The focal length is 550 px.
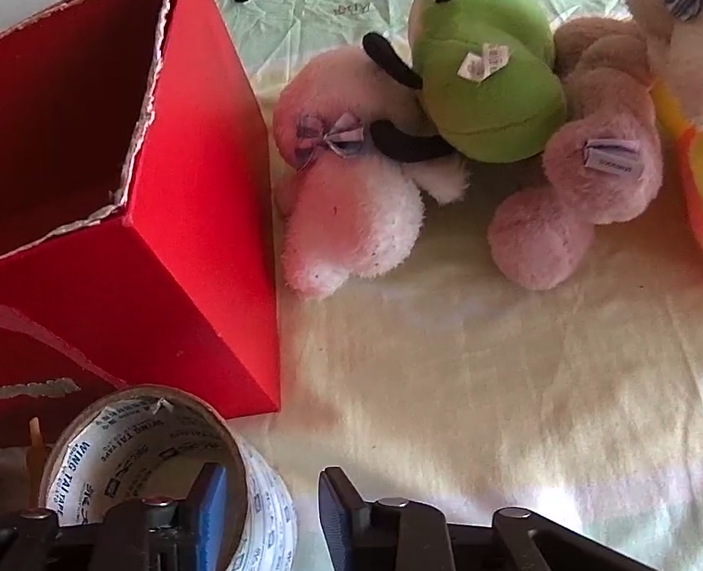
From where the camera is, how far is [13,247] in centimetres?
33.2

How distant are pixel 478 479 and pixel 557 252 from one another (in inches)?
3.63

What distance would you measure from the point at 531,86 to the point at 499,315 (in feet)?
0.317

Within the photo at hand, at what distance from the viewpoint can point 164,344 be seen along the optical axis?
0.177 meters

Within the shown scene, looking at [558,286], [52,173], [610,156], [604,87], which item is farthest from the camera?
[52,173]

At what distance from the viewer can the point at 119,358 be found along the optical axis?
0.180m

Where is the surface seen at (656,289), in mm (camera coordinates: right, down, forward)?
(137, -1, 222)

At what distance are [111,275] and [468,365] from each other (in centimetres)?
14.3

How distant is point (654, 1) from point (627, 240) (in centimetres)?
11.1

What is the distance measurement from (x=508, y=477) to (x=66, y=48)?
291 millimetres

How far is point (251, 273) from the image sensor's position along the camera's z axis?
0.753ft

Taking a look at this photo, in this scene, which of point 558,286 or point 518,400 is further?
point 558,286

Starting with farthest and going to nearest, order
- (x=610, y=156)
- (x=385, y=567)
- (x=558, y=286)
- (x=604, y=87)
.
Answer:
1. (x=558, y=286)
2. (x=604, y=87)
3. (x=610, y=156)
4. (x=385, y=567)

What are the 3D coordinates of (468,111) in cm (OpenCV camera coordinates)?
(4.3, -6.2, 18.9)

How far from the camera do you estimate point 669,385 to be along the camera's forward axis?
0.199m

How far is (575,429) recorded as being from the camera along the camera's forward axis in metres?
0.199

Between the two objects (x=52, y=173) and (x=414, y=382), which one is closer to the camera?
(x=414, y=382)

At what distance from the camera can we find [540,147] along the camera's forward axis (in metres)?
0.196

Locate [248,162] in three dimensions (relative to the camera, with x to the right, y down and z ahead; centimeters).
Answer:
(-4.9, -6.1, 26.7)

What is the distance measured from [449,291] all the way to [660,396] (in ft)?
0.338

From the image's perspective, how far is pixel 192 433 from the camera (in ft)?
0.585

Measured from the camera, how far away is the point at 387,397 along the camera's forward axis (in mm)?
223

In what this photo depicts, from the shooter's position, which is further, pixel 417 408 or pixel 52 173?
pixel 52 173
